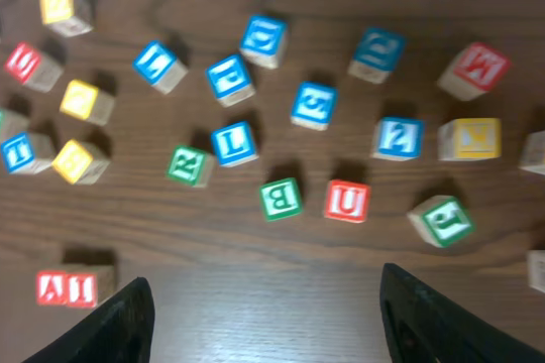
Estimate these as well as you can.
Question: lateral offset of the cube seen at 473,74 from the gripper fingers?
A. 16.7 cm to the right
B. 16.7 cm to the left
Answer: A. 16.7 cm to the right

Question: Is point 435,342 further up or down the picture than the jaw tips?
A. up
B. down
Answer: B. down

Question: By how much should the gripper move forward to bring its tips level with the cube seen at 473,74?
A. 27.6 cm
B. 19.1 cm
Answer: B. 19.1 cm

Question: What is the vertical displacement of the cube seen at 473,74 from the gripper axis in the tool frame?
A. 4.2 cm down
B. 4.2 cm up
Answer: B. 4.2 cm up

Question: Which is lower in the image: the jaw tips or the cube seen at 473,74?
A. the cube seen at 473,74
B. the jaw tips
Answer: B. the jaw tips

